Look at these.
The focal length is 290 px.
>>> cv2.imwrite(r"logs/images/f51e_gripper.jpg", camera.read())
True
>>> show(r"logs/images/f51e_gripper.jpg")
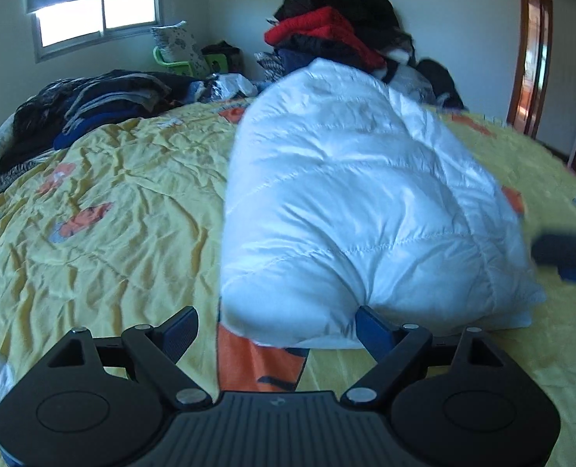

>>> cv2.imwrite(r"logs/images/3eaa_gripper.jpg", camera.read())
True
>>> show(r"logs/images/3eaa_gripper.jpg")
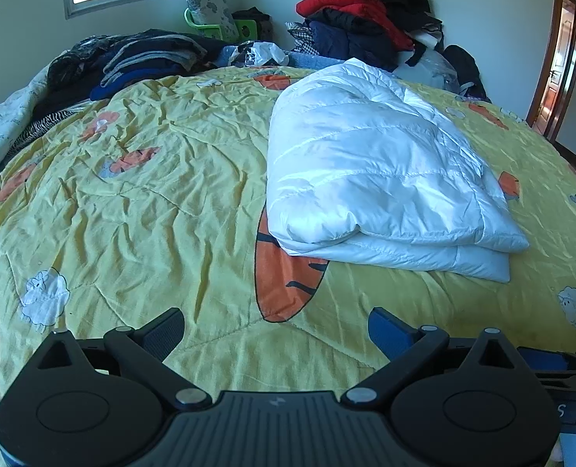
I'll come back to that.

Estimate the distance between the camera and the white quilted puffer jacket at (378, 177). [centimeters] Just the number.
21.8
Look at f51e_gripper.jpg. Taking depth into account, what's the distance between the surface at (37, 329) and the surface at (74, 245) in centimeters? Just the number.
11.1
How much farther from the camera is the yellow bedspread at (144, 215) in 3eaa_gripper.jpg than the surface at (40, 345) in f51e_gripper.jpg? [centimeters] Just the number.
11.8
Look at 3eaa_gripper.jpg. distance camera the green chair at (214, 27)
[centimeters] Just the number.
157.6
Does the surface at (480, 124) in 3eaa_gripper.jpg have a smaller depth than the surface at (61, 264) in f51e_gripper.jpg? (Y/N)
N
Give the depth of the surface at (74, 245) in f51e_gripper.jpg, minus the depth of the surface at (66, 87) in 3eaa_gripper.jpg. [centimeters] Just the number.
-36.1
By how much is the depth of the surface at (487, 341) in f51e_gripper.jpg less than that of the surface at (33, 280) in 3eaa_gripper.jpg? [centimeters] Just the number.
12.9
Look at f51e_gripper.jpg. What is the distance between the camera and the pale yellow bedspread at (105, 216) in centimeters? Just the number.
29.4
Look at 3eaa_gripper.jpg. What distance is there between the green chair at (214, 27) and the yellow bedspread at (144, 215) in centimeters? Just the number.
194.2
